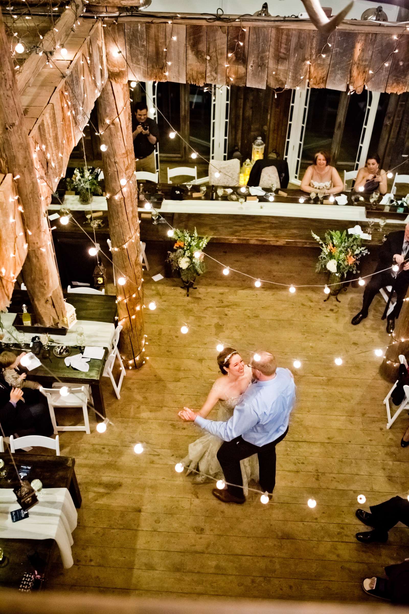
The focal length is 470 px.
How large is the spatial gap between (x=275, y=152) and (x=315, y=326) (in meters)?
3.24

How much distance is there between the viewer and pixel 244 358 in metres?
5.05

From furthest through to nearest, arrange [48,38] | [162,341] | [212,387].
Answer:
[162,341], [212,387], [48,38]

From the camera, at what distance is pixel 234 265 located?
6430mm

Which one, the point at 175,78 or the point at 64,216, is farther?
the point at 64,216

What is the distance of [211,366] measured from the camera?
198 inches

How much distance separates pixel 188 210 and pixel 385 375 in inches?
119

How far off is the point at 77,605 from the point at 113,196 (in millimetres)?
3703

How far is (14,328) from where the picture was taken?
4.44 meters

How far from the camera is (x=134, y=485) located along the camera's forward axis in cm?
399

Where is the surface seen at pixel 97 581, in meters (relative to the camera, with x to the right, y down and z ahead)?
(-0.78, 1.99, 3.40)

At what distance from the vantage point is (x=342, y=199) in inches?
237

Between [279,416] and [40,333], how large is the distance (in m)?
2.42

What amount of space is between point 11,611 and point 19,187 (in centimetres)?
211

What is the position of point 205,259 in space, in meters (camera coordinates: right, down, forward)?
(0.01, -0.66, 6.50)

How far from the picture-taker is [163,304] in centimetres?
580

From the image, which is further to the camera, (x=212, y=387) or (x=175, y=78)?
(x=212, y=387)

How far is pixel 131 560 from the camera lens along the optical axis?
11.5 feet

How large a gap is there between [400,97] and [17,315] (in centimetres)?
648

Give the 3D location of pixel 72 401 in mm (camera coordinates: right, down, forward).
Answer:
(-1164, 831, 4113)

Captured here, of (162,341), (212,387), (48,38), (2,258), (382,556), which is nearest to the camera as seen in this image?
(2,258)

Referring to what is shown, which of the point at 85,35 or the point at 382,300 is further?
the point at 382,300

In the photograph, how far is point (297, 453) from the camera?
4.26m
